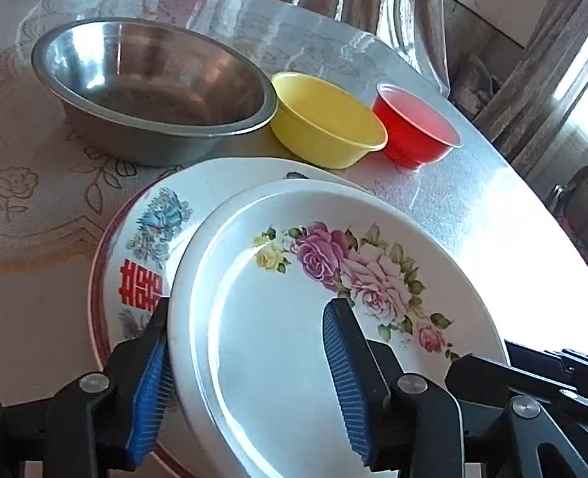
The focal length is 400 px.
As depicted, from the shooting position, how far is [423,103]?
0.446 m

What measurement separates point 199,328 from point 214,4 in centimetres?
62.4

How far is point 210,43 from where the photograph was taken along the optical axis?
28.6 centimetres

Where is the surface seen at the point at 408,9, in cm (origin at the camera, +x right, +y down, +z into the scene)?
(61.1, -114.1, 169.8)

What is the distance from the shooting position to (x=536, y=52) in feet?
6.426

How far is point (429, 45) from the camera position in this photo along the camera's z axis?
1.860 m

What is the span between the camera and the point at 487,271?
0.347 metres

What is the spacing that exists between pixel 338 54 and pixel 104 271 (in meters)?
0.604

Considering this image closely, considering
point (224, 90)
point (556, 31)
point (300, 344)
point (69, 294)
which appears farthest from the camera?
point (556, 31)

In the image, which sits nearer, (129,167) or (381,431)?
(381,431)

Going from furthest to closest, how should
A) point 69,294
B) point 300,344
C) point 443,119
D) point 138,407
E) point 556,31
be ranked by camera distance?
1. point 556,31
2. point 443,119
3. point 69,294
4. point 300,344
5. point 138,407

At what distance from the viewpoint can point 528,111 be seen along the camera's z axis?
2.121 metres

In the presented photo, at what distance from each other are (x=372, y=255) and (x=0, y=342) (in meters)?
0.168

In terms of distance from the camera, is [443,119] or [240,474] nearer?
[240,474]

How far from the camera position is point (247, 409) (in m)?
0.117

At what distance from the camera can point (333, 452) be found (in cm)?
12.3

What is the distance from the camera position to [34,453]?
60 millimetres

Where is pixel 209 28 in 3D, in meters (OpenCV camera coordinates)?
(-0.111, -0.284, 0.471)

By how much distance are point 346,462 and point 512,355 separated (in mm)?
93

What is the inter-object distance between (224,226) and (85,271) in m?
0.094

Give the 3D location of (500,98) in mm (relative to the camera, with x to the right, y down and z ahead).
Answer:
(1407, -894, 2258)

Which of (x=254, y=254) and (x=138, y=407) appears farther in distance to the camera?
(x=254, y=254)

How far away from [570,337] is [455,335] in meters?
0.295
